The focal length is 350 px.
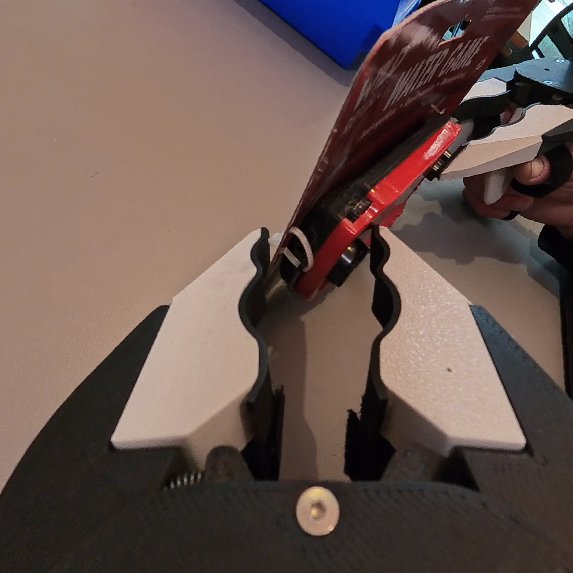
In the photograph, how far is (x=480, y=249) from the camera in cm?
29.9

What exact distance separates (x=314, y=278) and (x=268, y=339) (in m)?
0.058

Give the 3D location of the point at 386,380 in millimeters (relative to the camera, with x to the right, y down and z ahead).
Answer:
(21, 19, 72)

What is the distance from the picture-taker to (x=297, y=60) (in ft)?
1.005

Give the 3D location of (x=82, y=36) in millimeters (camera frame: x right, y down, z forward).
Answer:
(-124, -156, 223)

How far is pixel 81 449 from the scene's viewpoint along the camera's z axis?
66 mm

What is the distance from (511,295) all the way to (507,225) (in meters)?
0.088

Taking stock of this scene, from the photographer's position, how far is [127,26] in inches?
9.53

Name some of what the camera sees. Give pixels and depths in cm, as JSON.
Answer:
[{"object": "red plastic toy", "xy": [382, 192], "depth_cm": 13.9}, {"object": "dark red backing card", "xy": [423, 74], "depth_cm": 13.6}, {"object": "grey table", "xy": [82, 119], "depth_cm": 20.0}]

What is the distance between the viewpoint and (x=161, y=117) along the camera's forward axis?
22.1 cm

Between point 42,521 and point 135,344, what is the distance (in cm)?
3.5

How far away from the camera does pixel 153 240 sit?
0.187 m

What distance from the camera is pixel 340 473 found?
17.5 cm

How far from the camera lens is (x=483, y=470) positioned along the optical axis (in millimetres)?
56

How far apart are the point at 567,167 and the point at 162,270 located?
0.861 ft

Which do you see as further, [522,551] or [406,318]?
[406,318]
